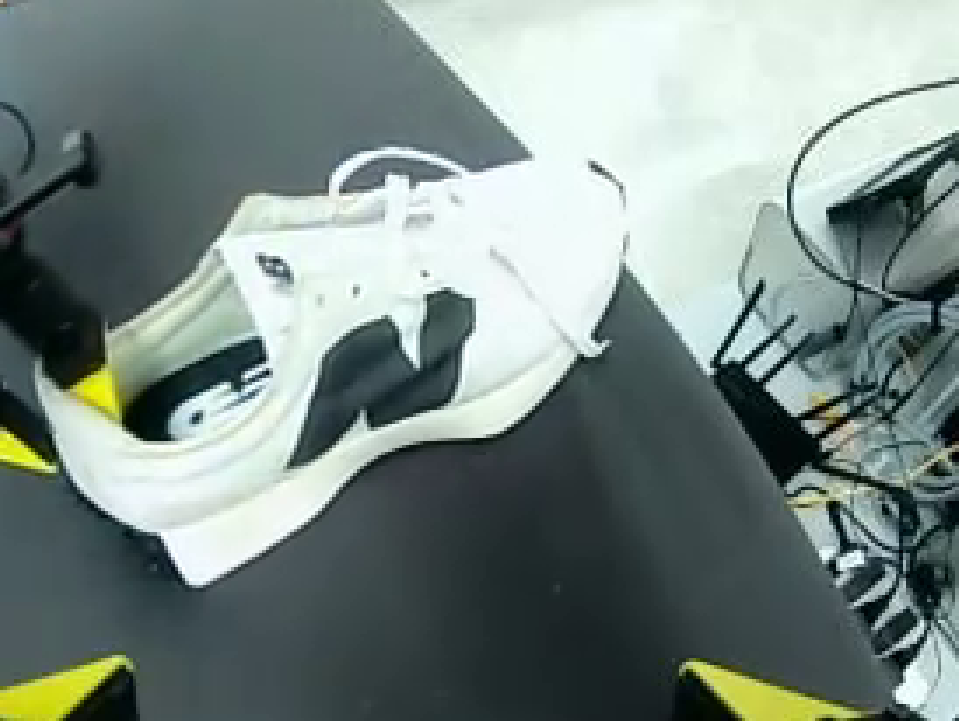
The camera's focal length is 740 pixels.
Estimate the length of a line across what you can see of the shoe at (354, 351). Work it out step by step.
True span ≈ 12.1 cm
Edges: (274, 196), (403, 445)
Span in the image = √((403 − 274)² + (445 − 196)²) = 280 px
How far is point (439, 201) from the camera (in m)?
0.30
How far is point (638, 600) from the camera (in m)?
0.30
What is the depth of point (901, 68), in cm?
158.2
